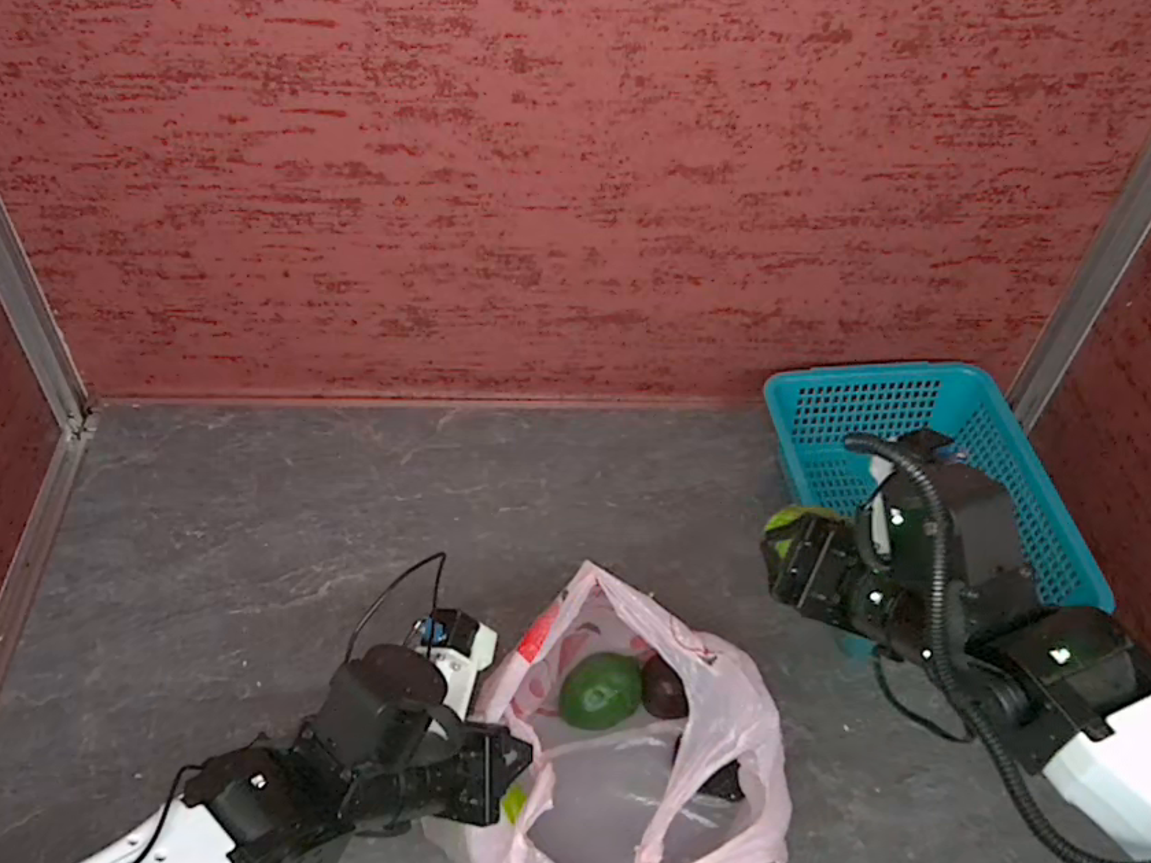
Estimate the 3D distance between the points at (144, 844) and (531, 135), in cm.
74.1
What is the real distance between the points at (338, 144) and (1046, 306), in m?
0.831
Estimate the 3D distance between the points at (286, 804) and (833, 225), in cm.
83.5
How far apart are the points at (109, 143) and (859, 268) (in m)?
0.810
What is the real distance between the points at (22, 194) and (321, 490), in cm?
44.3
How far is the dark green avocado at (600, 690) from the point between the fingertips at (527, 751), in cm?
16.1
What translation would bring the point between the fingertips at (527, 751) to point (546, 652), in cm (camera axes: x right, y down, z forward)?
1.4, -8.1, -1.9
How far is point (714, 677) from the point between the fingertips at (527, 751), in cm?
16.0
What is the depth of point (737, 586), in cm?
107.6
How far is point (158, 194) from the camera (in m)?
1.042
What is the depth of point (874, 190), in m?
1.040
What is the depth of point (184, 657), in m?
1.006
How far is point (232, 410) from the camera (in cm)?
123.8
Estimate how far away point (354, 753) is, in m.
0.595
